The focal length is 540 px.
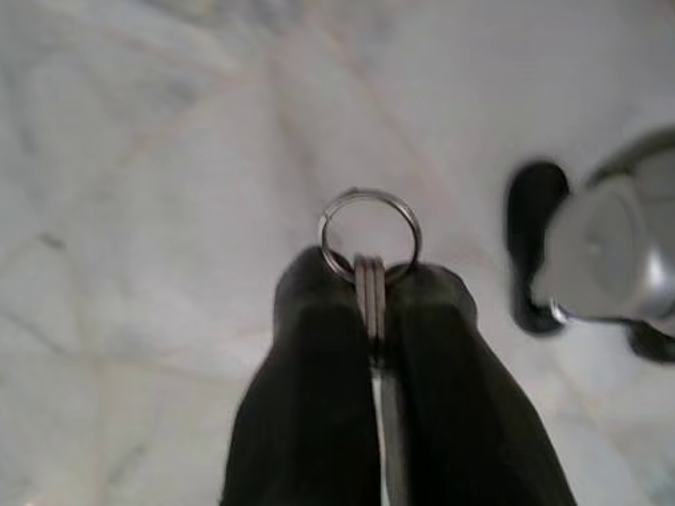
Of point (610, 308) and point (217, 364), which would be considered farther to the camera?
point (217, 364)

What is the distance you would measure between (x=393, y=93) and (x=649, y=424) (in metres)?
0.468

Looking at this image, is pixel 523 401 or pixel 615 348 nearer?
pixel 523 401

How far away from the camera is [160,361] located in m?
0.693

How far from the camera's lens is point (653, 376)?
60.4cm

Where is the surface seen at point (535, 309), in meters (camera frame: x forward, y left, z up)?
(0.591, -0.216, -0.061)

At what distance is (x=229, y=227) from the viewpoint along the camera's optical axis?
0.642 metres

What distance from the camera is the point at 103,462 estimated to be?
75.7 centimetres

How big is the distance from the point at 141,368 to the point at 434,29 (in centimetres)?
54.4

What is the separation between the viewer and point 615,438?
0.620m

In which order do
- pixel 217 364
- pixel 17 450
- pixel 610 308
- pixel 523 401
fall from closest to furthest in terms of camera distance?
pixel 523 401 → pixel 610 308 → pixel 217 364 → pixel 17 450

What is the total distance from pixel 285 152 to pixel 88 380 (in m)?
0.416

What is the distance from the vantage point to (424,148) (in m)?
0.599

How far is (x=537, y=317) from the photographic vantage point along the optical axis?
1.946ft

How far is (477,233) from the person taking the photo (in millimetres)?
606

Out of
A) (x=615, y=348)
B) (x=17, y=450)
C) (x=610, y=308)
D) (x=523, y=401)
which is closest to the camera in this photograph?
(x=523, y=401)

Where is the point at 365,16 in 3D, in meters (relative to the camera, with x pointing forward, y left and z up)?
(0.583, -0.031, 0.256)

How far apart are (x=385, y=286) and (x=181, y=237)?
0.601 meters

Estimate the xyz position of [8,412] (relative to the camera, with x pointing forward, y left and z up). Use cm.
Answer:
(78.4, 48.4, -23.4)

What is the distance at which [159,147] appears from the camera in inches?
25.16

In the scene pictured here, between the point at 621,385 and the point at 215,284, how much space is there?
1.581 ft

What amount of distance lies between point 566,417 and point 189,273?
18.66 inches

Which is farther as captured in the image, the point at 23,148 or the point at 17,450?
the point at 17,450
